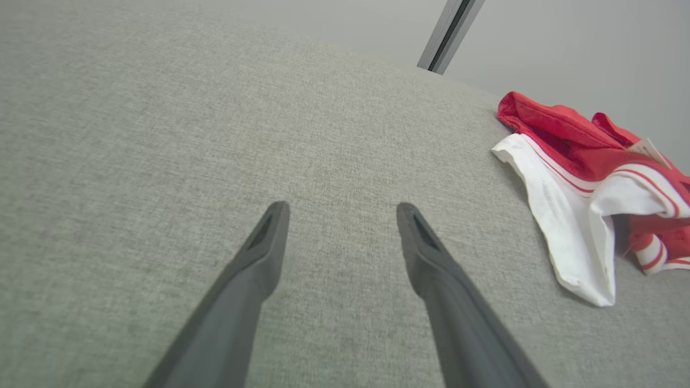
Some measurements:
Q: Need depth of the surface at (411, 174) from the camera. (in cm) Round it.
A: The camera is 19 centimetres from the surface at (411, 174).
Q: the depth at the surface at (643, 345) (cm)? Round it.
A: The depth is 15 centimetres.
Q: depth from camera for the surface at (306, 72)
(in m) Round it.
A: I'd estimate 0.24 metres.
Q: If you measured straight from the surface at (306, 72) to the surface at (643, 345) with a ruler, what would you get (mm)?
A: Close to 291 millimetres.
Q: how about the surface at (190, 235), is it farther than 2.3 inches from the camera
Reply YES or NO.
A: YES
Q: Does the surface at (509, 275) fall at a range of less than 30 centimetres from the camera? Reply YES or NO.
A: YES
